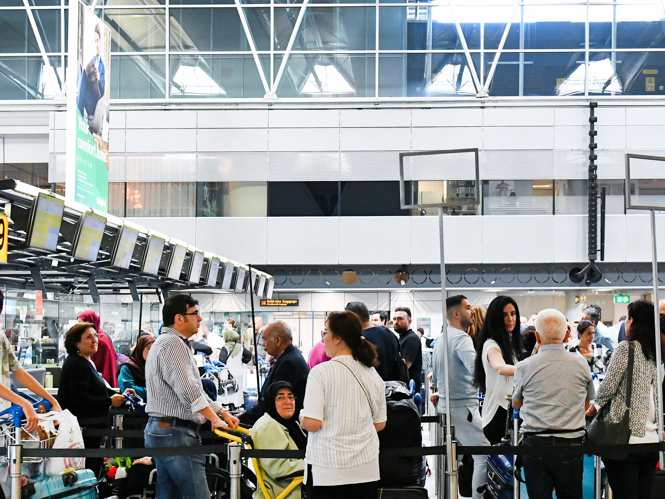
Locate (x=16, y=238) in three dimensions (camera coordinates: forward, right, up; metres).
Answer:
(8.83, -2.87, 0.10)

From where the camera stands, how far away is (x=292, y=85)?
24045 millimetres

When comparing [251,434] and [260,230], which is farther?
[260,230]

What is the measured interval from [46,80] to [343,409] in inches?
841

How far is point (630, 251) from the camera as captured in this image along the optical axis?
22.5 meters

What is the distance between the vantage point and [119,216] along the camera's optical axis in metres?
23.4

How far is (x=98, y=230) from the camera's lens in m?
10.4

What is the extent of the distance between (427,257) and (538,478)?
17546 millimetres

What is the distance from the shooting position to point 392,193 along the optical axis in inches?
920

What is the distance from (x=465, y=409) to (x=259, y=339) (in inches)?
338

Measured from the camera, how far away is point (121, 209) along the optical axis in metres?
23.8

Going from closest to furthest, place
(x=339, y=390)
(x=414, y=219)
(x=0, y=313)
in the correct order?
(x=339, y=390)
(x=0, y=313)
(x=414, y=219)

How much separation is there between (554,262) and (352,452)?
1858cm

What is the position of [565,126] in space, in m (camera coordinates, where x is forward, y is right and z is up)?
(23.05, 5.77, 3.05)

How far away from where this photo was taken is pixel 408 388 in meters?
8.06

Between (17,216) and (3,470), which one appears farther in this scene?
(17,216)

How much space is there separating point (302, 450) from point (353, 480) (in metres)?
0.59

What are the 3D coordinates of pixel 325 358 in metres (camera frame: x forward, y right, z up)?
(8.71, -0.06, -1.00)

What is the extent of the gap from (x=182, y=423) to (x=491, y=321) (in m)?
2.31

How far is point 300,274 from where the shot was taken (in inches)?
921

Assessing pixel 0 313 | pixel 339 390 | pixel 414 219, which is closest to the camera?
pixel 339 390

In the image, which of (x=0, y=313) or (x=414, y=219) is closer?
(x=0, y=313)

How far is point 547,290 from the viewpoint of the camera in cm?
2295
